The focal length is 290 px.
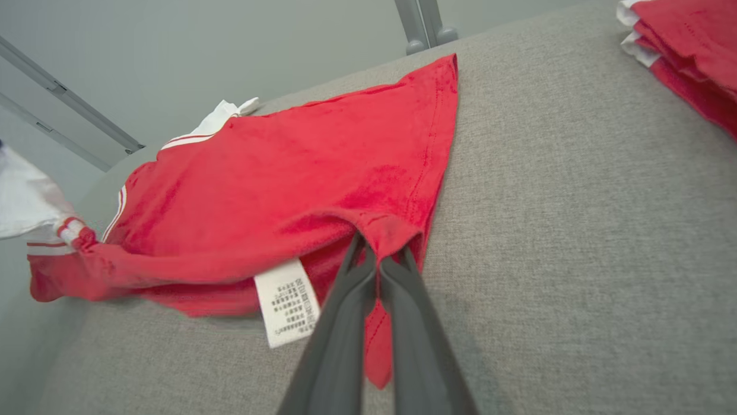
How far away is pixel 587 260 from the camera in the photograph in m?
0.133

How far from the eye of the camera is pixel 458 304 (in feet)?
0.476

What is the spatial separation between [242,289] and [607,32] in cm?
32.9

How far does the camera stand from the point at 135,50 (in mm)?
701

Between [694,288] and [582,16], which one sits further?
[582,16]

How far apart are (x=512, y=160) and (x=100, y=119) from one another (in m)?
1.226

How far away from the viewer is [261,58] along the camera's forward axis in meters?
0.679

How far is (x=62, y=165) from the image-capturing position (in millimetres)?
810

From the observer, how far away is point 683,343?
0.105 m

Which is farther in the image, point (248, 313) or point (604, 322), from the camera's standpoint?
point (248, 313)

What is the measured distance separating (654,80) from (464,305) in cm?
18.2

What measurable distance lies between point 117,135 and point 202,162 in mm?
915

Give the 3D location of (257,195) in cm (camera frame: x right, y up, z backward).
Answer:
(-9.6, 1.0, -25.5)

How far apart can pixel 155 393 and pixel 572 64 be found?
37.3 cm

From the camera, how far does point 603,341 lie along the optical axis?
116 millimetres

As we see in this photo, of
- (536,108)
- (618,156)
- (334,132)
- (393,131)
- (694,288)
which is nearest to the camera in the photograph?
(694,288)

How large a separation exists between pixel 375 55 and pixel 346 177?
520 mm

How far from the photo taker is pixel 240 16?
0.602 meters

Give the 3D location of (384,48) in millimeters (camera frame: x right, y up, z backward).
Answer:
(35, 339, -618)

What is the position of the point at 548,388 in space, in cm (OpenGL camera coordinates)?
(7.2, -7.2, -11.5)

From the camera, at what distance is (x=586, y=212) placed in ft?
0.473

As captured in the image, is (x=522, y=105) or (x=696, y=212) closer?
(x=696, y=212)

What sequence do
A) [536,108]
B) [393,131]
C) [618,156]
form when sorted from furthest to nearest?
[393,131] > [536,108] > [618,156]
